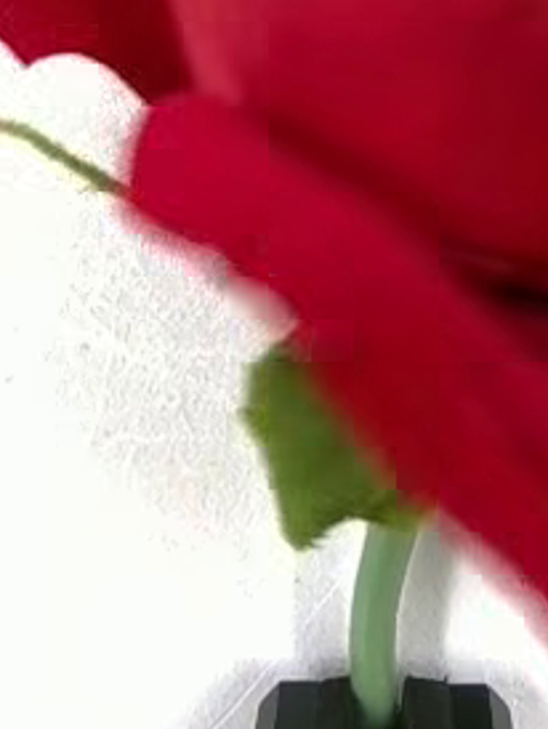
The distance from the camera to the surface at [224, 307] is 10 cm.
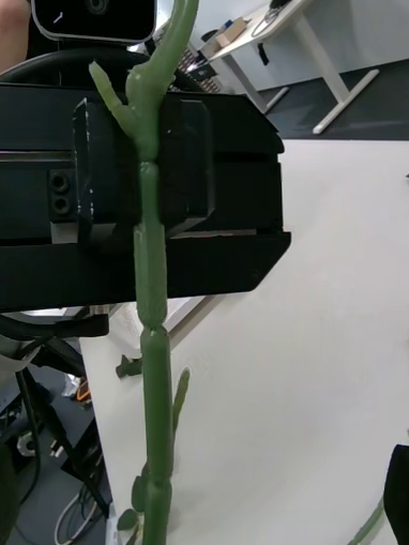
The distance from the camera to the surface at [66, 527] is 180 cm.
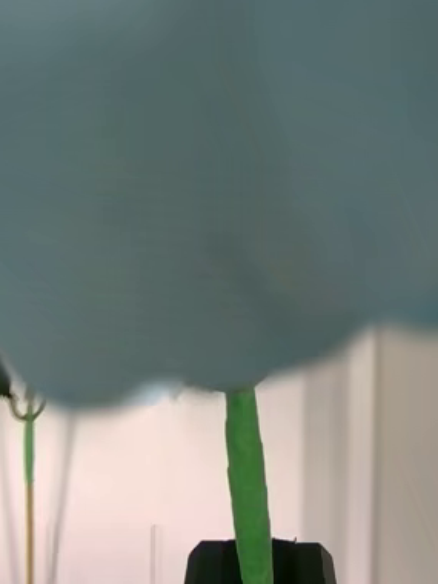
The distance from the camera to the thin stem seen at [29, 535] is 36 cm.
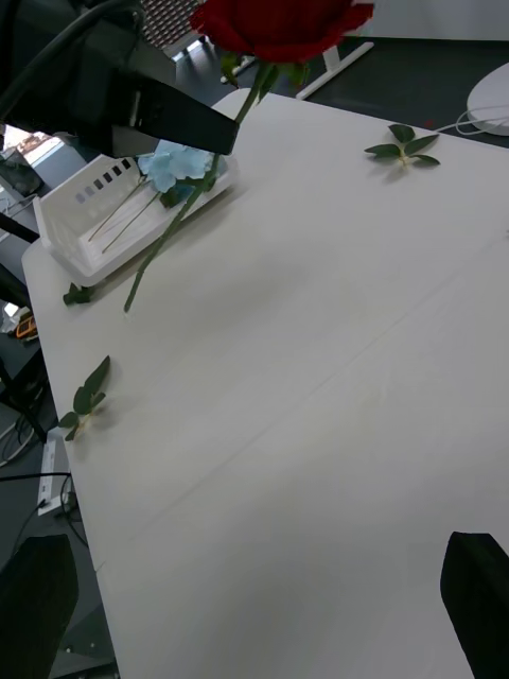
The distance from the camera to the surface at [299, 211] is 66 cm.
